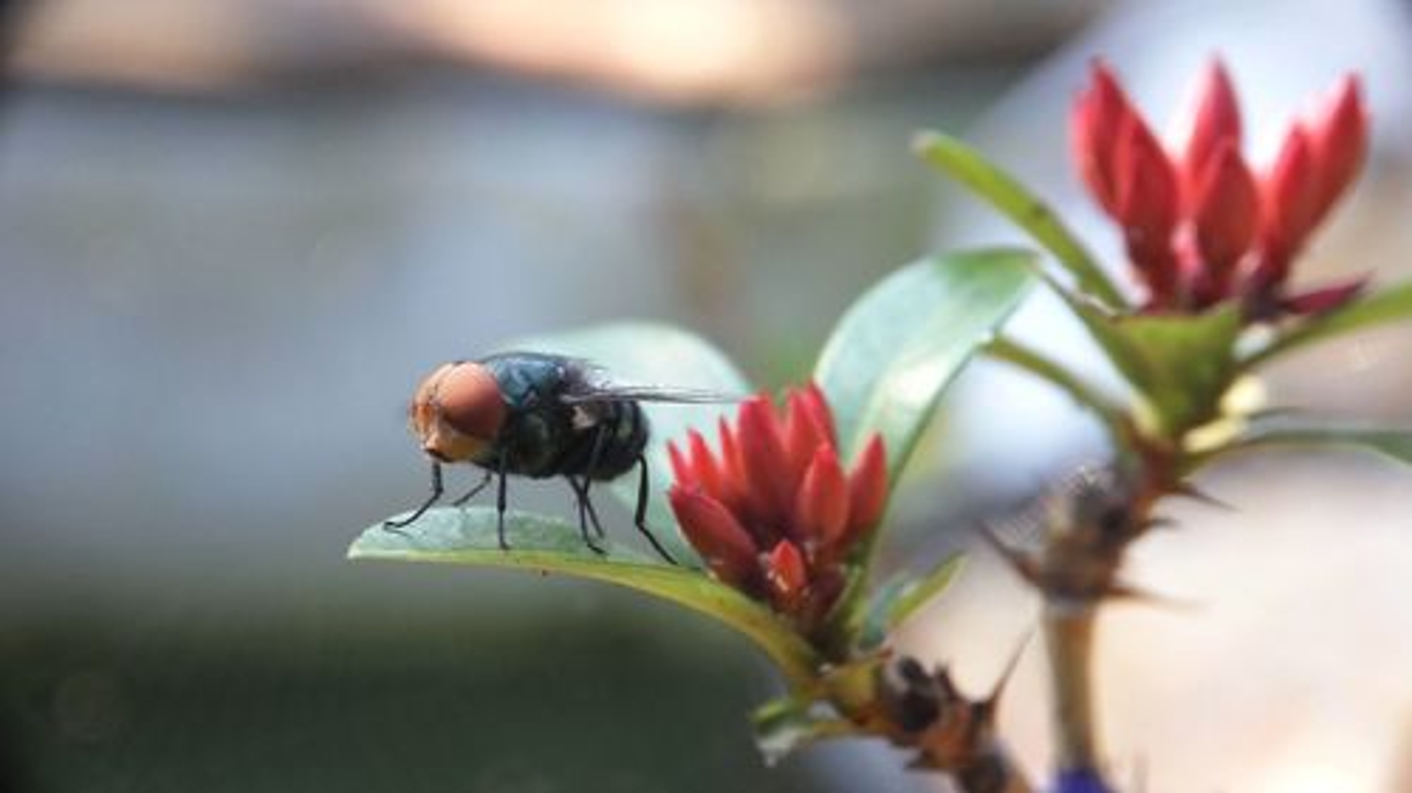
the red flower located at column 1218, row 196 breadth: 1.2 cm
the fly estimated length: 1.2 cm
the red flower located at column 1218, row 196 camera depth: 10.2 cm
